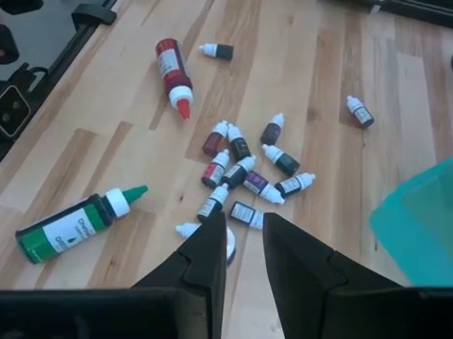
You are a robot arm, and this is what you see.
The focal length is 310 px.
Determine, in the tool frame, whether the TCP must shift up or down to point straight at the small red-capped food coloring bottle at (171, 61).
up
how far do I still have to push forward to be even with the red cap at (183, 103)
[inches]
10.7
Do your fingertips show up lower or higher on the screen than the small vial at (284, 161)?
lower
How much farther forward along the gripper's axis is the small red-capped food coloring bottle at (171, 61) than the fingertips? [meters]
0.305
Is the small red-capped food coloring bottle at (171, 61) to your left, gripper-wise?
yes
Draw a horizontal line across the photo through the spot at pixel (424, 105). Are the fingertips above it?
no
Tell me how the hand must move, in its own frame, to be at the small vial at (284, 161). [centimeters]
6.7 right, 5.6 down, 23.3 forward
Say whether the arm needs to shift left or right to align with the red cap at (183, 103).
left
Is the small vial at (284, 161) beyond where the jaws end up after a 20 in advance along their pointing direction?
no
